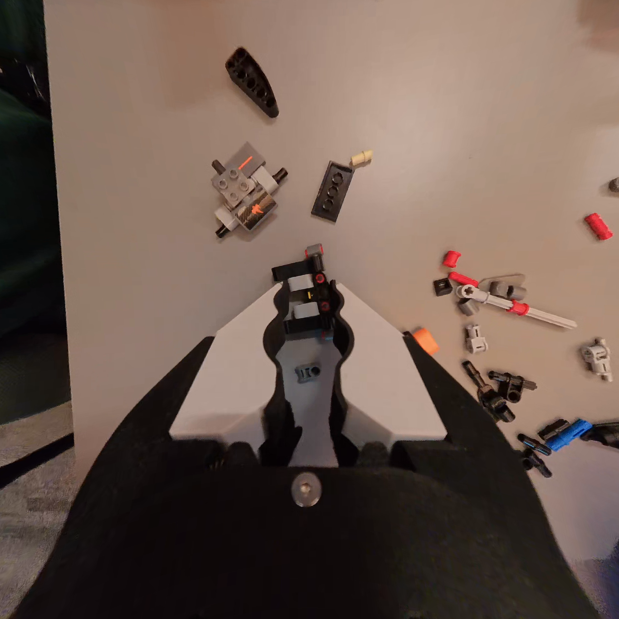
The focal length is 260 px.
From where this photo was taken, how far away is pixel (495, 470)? 5.6 centimeters.
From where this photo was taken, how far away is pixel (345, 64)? 15.2 centimeters.
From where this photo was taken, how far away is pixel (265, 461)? 16.4 centimeters.
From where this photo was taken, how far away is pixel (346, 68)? 15.2 centimeters.
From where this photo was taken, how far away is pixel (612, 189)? 14.0 centimeters.
